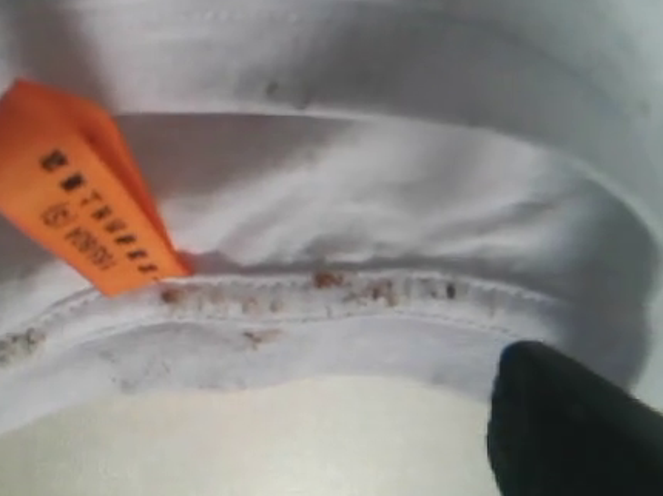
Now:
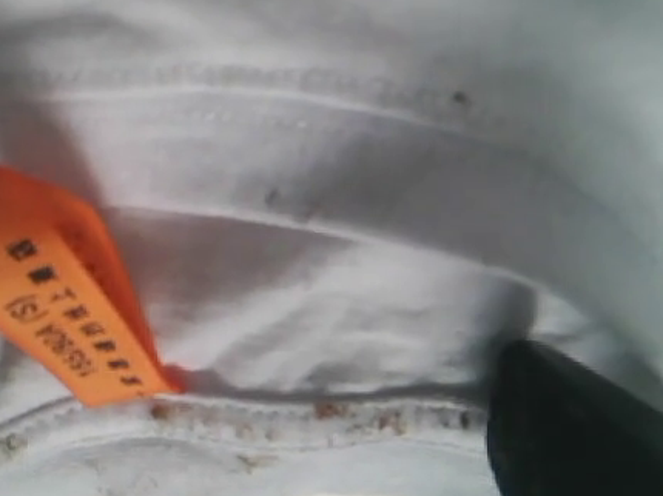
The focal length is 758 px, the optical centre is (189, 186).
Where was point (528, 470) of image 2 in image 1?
on the gripper
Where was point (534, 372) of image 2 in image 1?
on the gripper
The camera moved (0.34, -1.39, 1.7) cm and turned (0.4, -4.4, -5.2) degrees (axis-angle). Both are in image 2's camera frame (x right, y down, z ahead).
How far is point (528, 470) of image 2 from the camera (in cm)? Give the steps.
In image 1: it moves with the camera, so can't triangulate
Estimated depth ≈ 10.9 cm
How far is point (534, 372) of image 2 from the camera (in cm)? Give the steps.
In image 1: it moves with the camera, so can't triangulate
Estimated depth ≈ 10.8 cm
